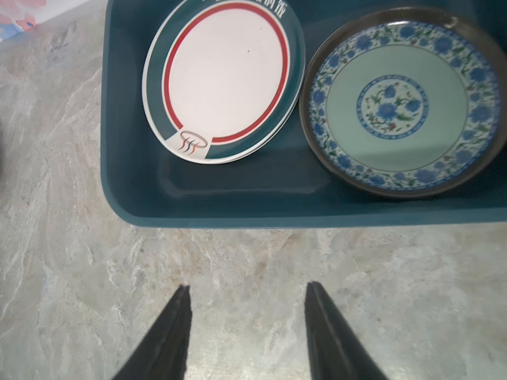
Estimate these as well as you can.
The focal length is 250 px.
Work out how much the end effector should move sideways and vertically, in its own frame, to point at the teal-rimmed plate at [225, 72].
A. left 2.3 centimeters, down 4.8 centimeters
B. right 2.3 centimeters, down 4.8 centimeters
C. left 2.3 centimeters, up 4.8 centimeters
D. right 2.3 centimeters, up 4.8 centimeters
C
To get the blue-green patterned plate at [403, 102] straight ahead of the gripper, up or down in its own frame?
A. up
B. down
A
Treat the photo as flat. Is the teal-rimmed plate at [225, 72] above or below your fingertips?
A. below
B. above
B
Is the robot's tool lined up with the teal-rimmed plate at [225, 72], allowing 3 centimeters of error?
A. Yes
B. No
B
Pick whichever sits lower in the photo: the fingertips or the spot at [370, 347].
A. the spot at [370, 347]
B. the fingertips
A
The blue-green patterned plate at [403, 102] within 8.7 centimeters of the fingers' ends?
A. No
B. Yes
A
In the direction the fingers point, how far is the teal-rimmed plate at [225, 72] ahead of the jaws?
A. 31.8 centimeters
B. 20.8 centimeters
B
